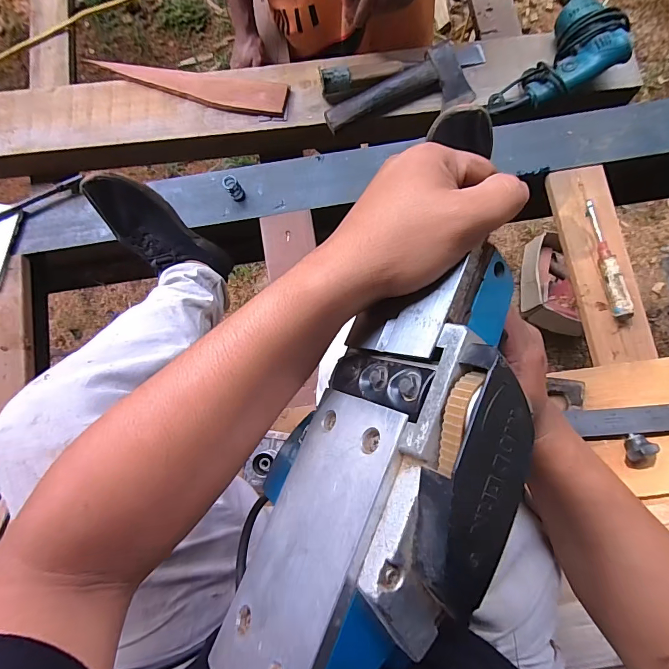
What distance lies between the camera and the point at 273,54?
0.879 meters

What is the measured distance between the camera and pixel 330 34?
0.780 metres

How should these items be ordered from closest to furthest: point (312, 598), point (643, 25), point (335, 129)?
1. point (312, 598)
2. point (335, 129)
3. point (643, 25)

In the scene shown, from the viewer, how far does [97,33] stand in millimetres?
1911

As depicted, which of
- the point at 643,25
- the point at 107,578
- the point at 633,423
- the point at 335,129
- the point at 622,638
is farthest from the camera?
the point at 643,25

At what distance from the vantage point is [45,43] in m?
0.914

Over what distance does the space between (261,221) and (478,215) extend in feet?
1.763

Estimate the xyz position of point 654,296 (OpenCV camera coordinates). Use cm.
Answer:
(130.1, -15.5, 155.1)

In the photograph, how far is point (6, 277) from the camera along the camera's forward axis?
670mm

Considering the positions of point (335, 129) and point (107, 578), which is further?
point (335, 129)

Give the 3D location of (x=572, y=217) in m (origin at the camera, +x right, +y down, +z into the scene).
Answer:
(0.400, -0.197, 0.639)

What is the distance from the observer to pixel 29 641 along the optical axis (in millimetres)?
160

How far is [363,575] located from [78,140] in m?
0.945

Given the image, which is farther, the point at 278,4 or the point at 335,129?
the point at 278,4

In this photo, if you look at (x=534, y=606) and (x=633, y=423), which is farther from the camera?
(x=633, y=423)

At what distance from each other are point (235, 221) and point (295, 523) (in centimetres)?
58.6

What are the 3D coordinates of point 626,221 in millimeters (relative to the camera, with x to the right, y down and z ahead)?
(1252, -482, 1633)

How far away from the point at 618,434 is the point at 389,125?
67.4 centimetres

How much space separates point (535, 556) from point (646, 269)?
5.735ft

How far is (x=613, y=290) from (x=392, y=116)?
510 millimetres

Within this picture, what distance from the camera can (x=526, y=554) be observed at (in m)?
0.323

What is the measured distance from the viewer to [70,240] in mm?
679

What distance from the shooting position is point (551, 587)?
1.103ft
